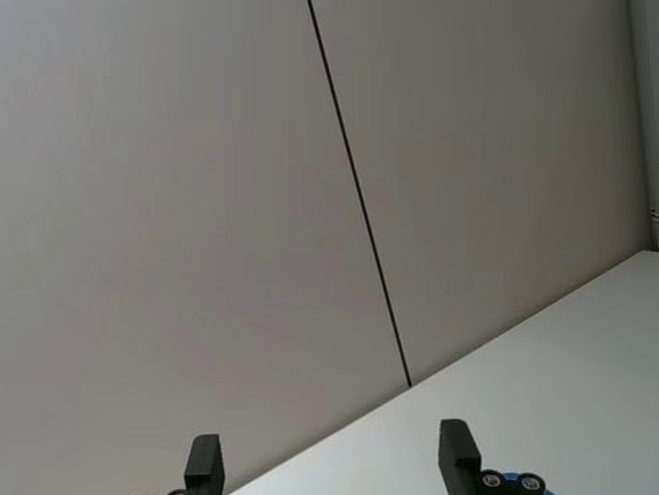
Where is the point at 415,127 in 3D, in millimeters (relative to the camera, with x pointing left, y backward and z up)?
(-91, -582, 128)

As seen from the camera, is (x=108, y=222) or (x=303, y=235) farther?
(x=303, y=235)

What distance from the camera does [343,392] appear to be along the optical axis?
1.893 feet

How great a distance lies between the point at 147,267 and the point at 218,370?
0.121 metres

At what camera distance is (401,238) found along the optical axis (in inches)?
23.25

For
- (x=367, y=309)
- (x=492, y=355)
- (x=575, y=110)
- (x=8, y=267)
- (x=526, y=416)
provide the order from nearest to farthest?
(x=8, y=267) < (x=526, y=416) < (x=367, y=309) < (x=492, y=355) < (x=575, y=110)

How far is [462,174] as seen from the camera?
621 millimetres

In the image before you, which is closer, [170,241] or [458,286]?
[170,241]

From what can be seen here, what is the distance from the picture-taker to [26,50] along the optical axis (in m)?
0.400

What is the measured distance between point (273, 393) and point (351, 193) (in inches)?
8.58

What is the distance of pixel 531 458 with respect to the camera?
460mm

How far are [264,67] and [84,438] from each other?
1.206 ft

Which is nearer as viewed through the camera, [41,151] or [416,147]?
[41,151]

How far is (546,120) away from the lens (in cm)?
67.5

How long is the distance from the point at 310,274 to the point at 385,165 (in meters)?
0.140

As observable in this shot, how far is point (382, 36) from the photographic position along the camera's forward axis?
1.803 ft

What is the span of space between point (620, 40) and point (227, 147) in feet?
1.825

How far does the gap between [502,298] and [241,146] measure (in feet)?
1.255

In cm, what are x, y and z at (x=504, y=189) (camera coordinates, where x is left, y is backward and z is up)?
(-21.0, -65.5, 6.9)

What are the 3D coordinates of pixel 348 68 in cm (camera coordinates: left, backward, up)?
(-1.8, -53.6, 17.6)

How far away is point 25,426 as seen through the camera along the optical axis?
0.426m

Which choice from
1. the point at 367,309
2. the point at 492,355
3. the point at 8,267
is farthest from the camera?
the point at 492,355

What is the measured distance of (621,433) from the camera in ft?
1.514
